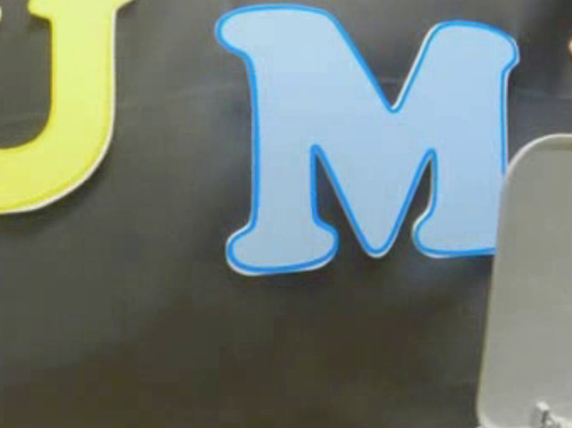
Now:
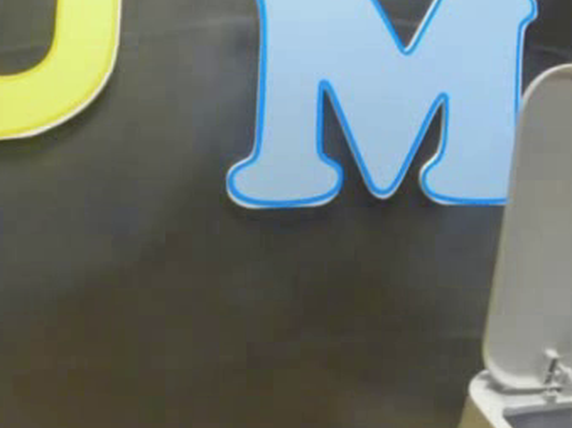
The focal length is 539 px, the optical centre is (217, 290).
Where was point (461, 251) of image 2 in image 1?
[454, 302]
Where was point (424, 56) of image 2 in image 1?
[411, 113]
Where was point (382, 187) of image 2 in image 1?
[376, 247]
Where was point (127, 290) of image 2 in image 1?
[134, 355]
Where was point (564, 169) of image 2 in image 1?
[546, 234]
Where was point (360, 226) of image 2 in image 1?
[356, 284]
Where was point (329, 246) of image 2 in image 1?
[328, 306]
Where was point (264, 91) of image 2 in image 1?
[258, 159]
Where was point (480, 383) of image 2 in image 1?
out of view
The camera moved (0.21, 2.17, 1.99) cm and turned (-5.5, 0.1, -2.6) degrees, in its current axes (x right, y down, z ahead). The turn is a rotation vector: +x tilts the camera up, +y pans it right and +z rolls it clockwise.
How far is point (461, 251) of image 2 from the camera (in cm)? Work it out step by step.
Match in image 1: (454, 302)
Lens distortion: too large to triangulate
Depth ≈ 56.9 cm
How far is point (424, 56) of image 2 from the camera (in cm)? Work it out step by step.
Match in image 1: (411, 113)
Lens distortion: too large to triangulate
Depth ≈ 51.6 cm
